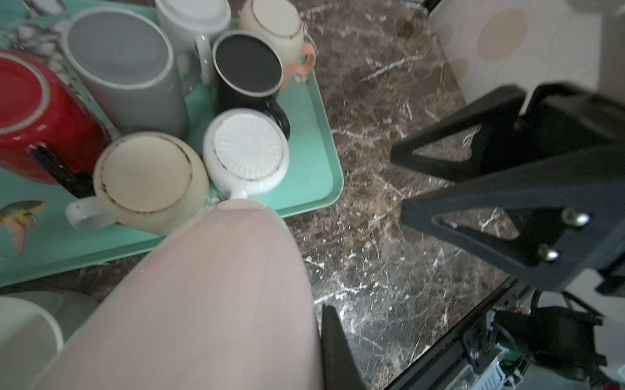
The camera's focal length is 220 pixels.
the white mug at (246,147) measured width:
9 cm
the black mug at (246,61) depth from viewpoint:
25 cm
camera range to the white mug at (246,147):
23 cm
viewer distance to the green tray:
23 cm
